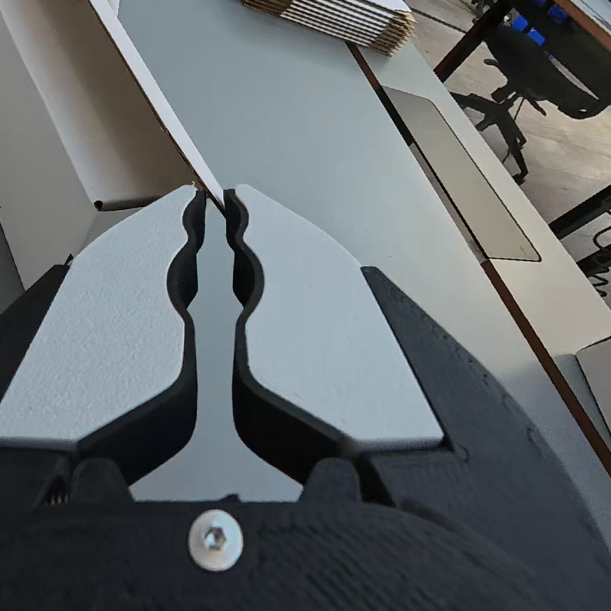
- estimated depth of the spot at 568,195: 2.91 metres.
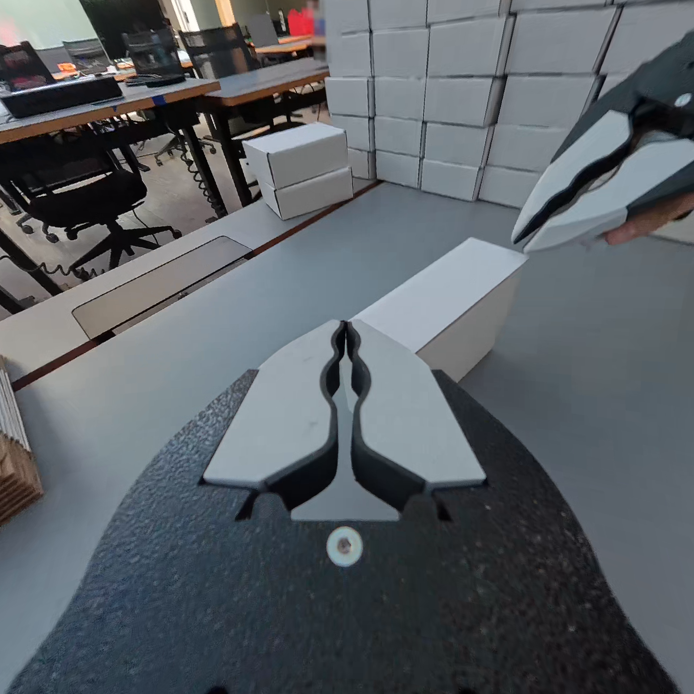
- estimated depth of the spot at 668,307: 0.32 metres.
